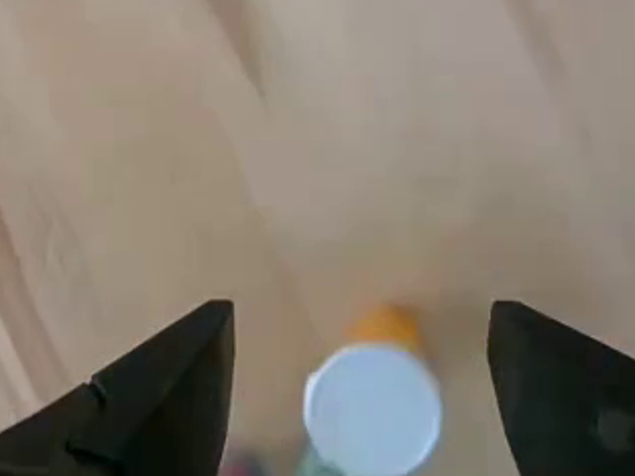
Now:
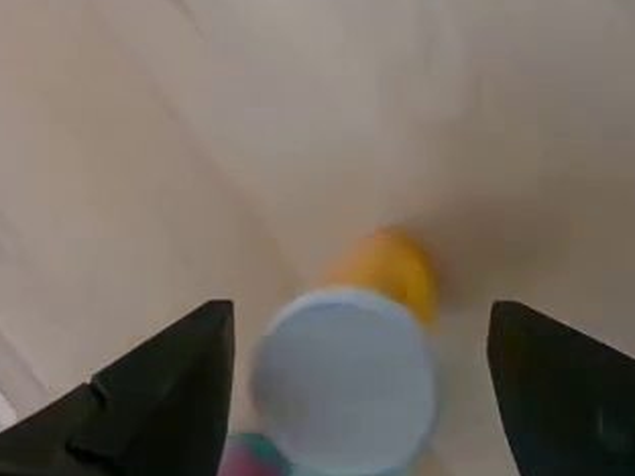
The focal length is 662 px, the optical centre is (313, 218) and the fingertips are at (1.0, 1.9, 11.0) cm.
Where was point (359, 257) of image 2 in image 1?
[368, 321]
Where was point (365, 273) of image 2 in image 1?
[380, 334]
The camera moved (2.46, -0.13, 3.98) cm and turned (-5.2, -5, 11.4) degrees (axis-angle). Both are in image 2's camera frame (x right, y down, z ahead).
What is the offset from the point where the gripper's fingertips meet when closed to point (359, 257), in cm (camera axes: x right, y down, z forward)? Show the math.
Match in image 1: (368, 321)
Lens distortion: small
Corrected for the turn = (368, 321) rotated by (5.2, 5, -11.4) degrees = (439, 243)
Disparity in x = 439 - 359 = 80 px
Pixels from centre = 439 - 313 = 126 px
Depth = (focal length * move right - pixels from centre * move ahead) / disparity = (662 * 2.46 - 126 * 3.98) / 80 = (1628.52 - 501.48) / 80 = 1127.04 / 80 = 14.1 cm
Right of the camera = (x - centre x) * depth / focal length = (359 - 313) * 14.1 / 662 = 1.0 cm
Down from the camera = (y - centre y) * depth / focal length = (257 - 218) * 14.1 / 662 = 0.8 cm
From the fingertips = (right, down, depth) - fingertips = (1.0, 0.8, 14.1) - (1.0, 1.9, 11.0) = (0.0, -1.1, 3.1) cm
Is that point where the fingertips would close? no
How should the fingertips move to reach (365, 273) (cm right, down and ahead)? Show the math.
Match in image 1: (380, 334)
Lens distortion: small
Corrected for the turn = (380, 334) rotated by (5.2, 5, -11.4) degrees = (454, 253)
Disparity in x = 454 - 365 = 89 px
Pixels from centre = 454 - 313 = 141 px
Depth = (focal length * move right - pixels from centre * move ahead) / disparity = (662 * 2.46 - 141 * 3.98) / 89 = (1628.52 - 561.18) / 89 = 1067.34 / 89 = 12.0 cm
Right of the camera = (x - centre x) * depth / focal length = (365 - 313) * 12.0 / 662 = 0.9 cm
Down from the camera = (y - centre y) * depth / focal length = (273 - 218) * 12.0 / 662 = 1.0 cm
From the fingertips = (right, down, depth) - fingertips = (0.9, 1.0, 12.0) - (1.0, 1.9, 11.0) = (-0.1, -0.9, 1.0) cm
Is that point where the fingertips would close? maybe
